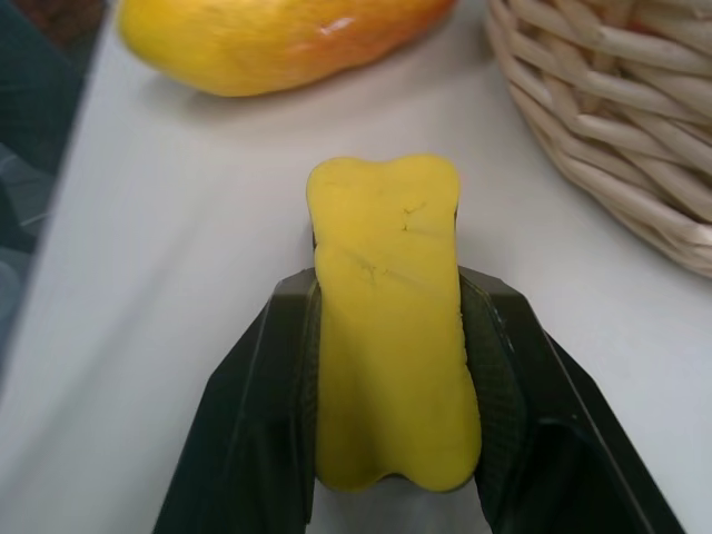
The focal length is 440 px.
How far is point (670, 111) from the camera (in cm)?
8.4
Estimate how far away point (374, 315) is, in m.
0.079
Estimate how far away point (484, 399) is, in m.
0.070
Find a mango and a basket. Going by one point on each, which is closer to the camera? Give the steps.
Mango: at (224, 47), depth ≈ 12.9 cm
Basket: at (609, 77), depth ≈ 9.0 cm
Comparison: 9.0 < 12.9
Answer: basket
